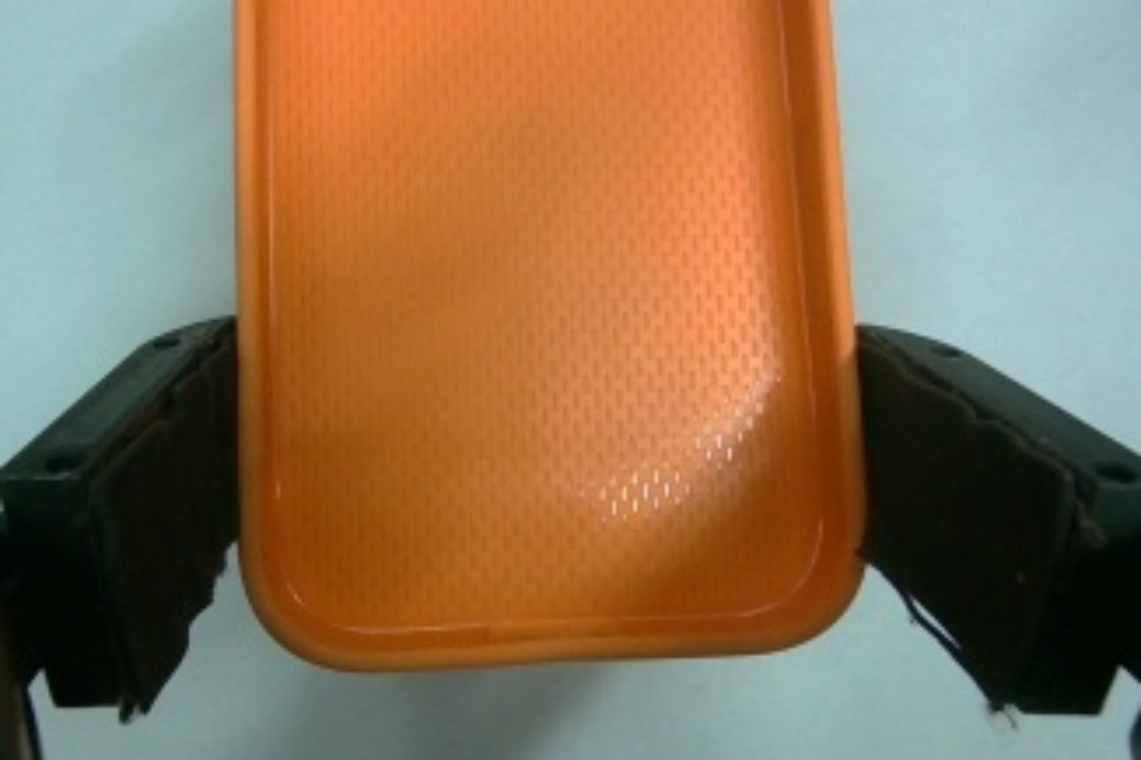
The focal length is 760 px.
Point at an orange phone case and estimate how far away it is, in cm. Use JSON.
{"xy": [544, 288], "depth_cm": 9.3}
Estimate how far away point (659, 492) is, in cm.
8.8
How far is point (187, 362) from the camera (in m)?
0.078
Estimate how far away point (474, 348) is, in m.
0.092
